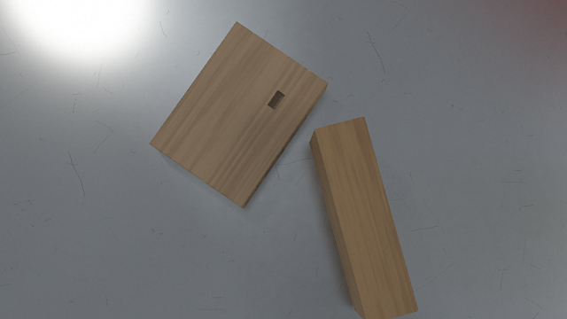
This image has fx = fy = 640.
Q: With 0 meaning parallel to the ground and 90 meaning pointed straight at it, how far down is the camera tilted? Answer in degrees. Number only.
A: 84
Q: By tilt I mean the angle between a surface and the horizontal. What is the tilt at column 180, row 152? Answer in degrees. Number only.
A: 0
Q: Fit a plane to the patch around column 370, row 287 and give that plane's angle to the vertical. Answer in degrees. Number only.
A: 90
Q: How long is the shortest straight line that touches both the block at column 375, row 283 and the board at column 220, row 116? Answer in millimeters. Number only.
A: 8
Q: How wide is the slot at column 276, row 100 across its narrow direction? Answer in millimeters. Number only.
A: 4
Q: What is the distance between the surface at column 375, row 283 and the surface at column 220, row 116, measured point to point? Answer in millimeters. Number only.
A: 100
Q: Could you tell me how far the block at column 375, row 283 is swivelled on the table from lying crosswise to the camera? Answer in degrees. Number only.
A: 75
